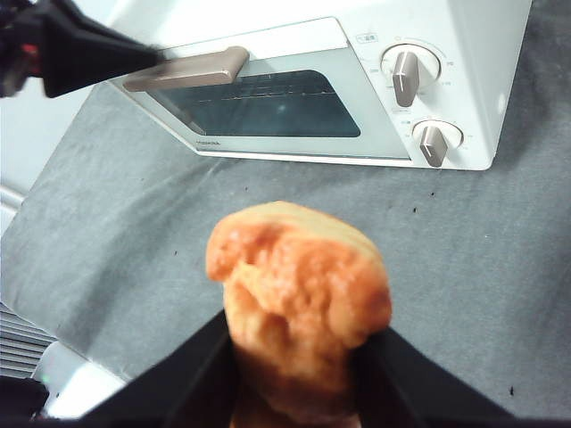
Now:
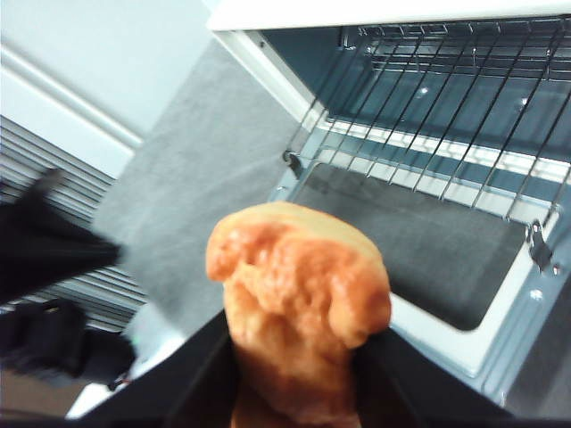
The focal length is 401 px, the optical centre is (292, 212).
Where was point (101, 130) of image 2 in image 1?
out of view
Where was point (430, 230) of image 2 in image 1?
hidden
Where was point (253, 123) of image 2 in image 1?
[142, 154]
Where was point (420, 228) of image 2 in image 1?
hidden
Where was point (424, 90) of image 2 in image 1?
[280, 103]
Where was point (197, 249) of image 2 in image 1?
[100, 277]
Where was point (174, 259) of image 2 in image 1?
[77, 293]
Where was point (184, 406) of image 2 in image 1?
on the gripper
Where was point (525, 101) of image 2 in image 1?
hidden
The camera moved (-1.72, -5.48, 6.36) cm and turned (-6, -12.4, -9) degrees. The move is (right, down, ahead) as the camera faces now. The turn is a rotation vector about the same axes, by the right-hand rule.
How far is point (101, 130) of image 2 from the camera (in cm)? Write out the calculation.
Same point in image 1: out of view, so can't triangulate
Estimated depth: about 135.5 cm
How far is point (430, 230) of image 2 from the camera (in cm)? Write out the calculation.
Same point in image 1: hidden, so can't triangulate
Estimated depth: about 36.5 cm
